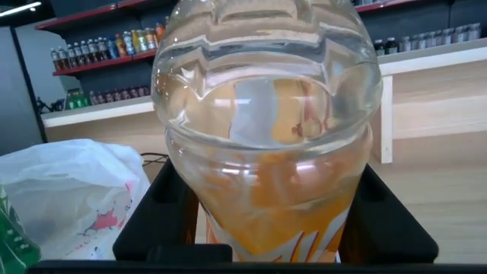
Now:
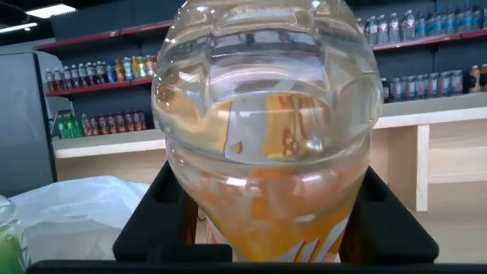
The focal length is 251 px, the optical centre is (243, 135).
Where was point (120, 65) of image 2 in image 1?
[121, 39]
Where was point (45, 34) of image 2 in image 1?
[49, 13]
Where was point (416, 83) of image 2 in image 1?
[428, 41]
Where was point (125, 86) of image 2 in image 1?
[128, 61]
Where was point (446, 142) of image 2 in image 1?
[417, 95]
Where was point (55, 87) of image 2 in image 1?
[61, 66]
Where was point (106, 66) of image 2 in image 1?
[107, 42]
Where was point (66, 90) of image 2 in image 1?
[72, 69]
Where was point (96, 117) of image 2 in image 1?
[103, 94]
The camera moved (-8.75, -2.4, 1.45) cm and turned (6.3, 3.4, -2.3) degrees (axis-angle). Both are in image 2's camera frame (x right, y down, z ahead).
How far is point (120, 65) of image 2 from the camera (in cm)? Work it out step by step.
Same point in image 1: (121, 39)
Lens distortion: small
Corrected for the turn = (121, 39) rotated by (-6.3, -3.4, 2.3) degrees = (110, 62)
Shift in x = 110 - 120 = -10 px
Pixels from centre = 110 - 243 = -133 px
Depth = (focal length * move right - pixels from centre * move ahead) / shift = (251 * (-8.75) - (-133) * 1.45) / (-10) = (-2196.25 - (-192.85)) / (-10) = -2003.4 / (-10) = 200.3 cm
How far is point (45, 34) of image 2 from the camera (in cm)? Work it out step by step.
Same point in image 1: (49, 13)
Lens distortion: small
Corrected for the turn = (49, 13) rotated by (-6.3, -3.4, 2.3) degrees = (39, 33)
Shift in x = 39 - 45 = -6 px, too small to triangulate
Depth: about 220.5 cm
